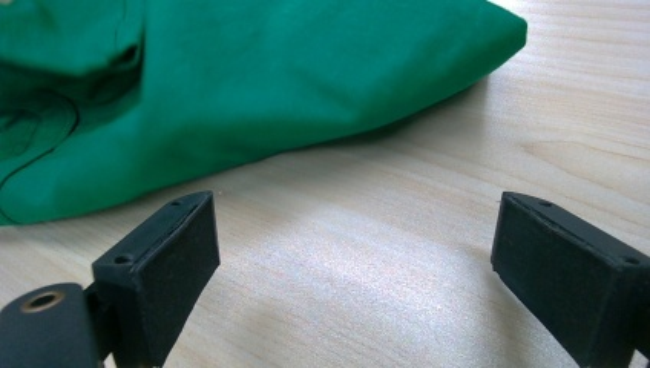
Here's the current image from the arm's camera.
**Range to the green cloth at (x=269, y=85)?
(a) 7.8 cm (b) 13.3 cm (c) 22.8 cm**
b

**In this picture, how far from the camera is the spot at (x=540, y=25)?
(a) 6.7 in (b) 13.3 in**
a

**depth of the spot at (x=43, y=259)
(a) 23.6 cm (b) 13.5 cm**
b

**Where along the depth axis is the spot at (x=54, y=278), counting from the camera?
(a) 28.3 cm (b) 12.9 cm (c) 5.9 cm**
b

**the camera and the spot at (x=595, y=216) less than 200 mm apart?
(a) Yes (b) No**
a

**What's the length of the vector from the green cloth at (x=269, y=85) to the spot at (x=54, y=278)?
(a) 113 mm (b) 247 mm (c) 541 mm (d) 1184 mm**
a

